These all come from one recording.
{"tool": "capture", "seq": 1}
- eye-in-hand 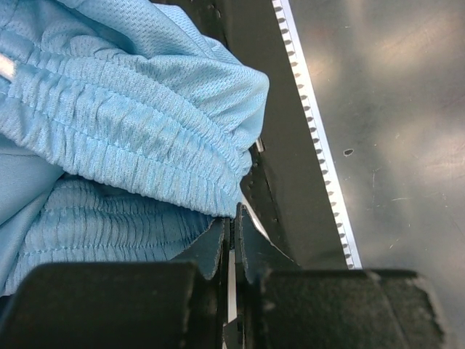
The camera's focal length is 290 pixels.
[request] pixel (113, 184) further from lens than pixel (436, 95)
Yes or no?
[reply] no
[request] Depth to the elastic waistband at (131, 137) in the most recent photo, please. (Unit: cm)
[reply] 11.6cm
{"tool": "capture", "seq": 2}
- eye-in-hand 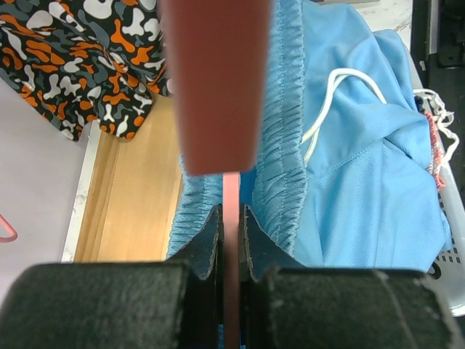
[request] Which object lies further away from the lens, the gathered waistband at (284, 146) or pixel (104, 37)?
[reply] pixel (104, 37)
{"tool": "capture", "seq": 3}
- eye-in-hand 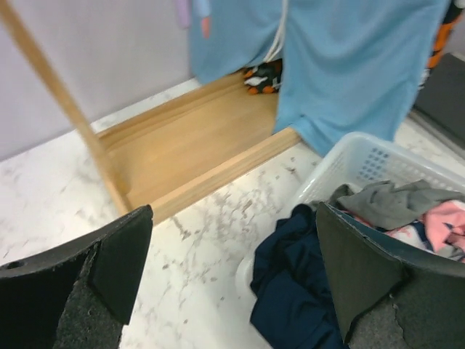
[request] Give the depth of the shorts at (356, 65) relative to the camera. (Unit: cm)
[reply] 46.2cm
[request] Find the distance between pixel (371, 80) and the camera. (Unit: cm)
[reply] 45.7cm
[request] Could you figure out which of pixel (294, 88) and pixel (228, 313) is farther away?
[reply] pixel (294, 88)
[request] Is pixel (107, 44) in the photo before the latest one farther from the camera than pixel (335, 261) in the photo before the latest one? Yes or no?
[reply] yes
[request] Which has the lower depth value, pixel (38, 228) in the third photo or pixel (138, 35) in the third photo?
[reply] pixel (38, 228) in the third photo
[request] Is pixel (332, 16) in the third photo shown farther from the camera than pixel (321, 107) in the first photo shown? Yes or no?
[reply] yes
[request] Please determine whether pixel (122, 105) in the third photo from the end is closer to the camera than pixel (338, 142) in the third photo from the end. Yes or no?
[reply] yes
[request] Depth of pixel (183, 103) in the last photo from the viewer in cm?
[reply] 66.0cm
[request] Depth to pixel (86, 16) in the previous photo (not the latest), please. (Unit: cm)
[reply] 41.9cm
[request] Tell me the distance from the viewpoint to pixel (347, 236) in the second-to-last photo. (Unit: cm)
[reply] 26.9cm
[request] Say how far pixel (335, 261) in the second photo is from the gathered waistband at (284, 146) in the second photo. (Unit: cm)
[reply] 14.4cm
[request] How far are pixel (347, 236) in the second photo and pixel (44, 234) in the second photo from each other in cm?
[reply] 66.8cm
